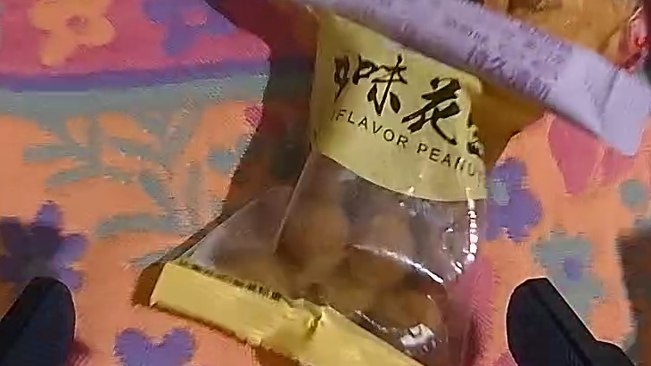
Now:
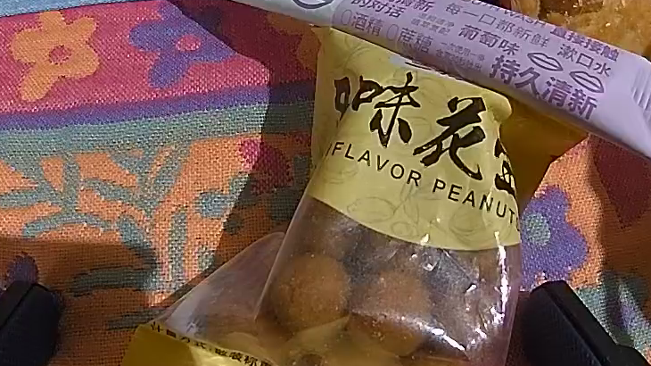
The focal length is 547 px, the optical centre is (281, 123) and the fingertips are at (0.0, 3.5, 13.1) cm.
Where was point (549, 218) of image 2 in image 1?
[509, 184]
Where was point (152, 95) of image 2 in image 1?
[166, 63]
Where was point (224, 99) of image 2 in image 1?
[230, 69]
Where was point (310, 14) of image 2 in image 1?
[313, 0]
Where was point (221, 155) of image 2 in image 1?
[229, 119]
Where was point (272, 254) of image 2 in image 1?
[284, 201]
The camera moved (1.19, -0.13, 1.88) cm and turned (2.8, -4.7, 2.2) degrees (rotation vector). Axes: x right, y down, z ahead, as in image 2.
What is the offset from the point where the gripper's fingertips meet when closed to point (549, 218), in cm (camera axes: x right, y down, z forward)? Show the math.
Match in image 1: (509, 184)
Lens distortion: too large to triangulate
Estimated depth: about 11.6 cm
Right of the camera: about 6.3 cm
Down from the camera: about 2.2 cm
From the fingertips = (right, down, depth) - fingertips = (6.3, 2.2, 11.6) - (0.0, 3.5, 13.1) = (6.3, -1.3, -1.5) cm
Between the fingers? no
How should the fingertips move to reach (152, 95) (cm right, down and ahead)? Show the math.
Match in image 1: (166, 63)
Lens distortion: small
Corrected for the turn = (166, 63) rotated by (-2.8, 4.7, -2.2) degrees = (211, 94)
Parallax in x = 211 - 152 = 59 px
Pixels from centre = 211 - 281 = -70 px
Depth = (focal length * move right - pixels from centre * move ahead) / parallax = (547 * 1.19 - (-70) * 1.88) / 59 = (650.93 - (-131.6)) / 59 = 782.53 / 59 = 13.3 cm
Right of the camera = (x - centre x) * depth / focal length = (152 - 281) * 13.3 / 547 = -3.1 cm
Down from the camera = (y - centre y) * depth / focal length = (95 - 123) * 13.3 / 547 = -0.7 cm
From the fingertips = (right, down, depth) - fingertips = (-3.1, -0.7, 13.3) - (0.0, 3.5, 13.1) = (-3.1, -4.2, 0.2) cm
Between the fingers? no
